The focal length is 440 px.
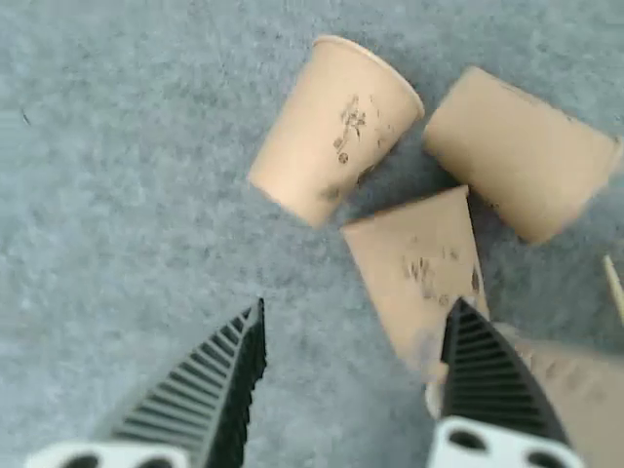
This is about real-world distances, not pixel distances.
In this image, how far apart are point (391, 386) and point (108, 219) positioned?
20.1 centimetres

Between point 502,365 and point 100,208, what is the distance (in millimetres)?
253

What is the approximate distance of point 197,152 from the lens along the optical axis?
27.5 centimetres

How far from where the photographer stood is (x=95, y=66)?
0.27 meters

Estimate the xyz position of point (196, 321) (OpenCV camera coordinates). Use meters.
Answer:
(-0.069, 0.054, 0.266)

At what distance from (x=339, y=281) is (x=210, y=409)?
18.5 centimetres

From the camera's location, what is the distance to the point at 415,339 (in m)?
0.22

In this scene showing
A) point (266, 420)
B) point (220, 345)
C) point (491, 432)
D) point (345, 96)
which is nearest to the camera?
point (491, 432)

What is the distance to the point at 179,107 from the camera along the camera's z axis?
277mm

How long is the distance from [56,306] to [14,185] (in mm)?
80

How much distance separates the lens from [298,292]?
26.6 centimetres

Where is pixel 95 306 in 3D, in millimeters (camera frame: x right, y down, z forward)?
(-132, 46, 270)

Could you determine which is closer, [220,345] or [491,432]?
[491,432]

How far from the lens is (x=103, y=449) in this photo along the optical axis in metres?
0.07

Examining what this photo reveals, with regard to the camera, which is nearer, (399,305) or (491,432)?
(491,432)

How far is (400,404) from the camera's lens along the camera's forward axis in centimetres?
26.6

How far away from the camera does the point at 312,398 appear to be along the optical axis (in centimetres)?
26.3

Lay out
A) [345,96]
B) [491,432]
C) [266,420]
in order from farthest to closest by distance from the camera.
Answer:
[266,420]
[345,96]
[491,432]

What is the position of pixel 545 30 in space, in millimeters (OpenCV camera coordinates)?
(145, -125, 274)

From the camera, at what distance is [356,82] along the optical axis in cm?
19.3

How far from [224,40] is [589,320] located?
0.28 m

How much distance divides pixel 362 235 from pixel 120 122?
0.17 m
